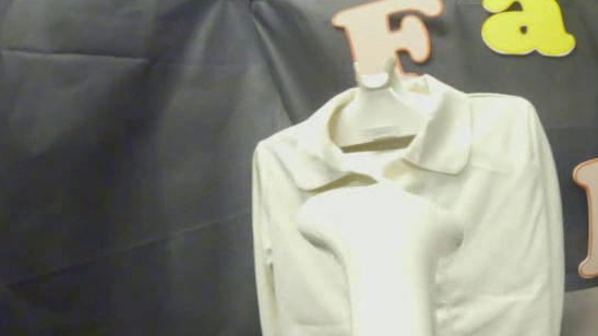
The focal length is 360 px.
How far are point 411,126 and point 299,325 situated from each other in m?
0.335

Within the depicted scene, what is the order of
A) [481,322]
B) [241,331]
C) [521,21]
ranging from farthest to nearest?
1. [521,21]
2. [241,331]
3. [481,322]

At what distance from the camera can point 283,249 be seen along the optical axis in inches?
18.33

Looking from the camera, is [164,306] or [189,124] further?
[189,124]

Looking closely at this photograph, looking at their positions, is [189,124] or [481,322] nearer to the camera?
[481,322]

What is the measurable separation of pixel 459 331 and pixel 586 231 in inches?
19.91

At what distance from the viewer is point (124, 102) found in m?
0.595

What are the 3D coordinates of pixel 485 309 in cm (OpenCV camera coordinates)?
(21.1, 18.9, 34.4)

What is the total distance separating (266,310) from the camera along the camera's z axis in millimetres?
483

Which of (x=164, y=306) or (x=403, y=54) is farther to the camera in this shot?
(x=403, y=54)

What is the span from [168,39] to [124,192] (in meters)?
0.378

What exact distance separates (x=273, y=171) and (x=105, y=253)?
31.8 cm

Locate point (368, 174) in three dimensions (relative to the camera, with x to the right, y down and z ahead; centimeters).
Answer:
(8.2, 0.8, 42.1)

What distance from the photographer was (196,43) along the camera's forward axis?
2.492 feet

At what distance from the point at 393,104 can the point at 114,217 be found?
0.476 m

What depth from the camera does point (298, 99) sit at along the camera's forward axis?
857mm

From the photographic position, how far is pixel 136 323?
50.1 centimetres

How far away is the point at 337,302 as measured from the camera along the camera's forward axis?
0.422 meters

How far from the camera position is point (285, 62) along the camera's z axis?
88.3cm

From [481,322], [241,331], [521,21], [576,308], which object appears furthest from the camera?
[521,21]

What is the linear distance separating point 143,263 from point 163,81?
1.282 feet

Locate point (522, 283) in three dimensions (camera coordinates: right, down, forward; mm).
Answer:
(252, 149, 331)

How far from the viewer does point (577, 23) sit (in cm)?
61.6
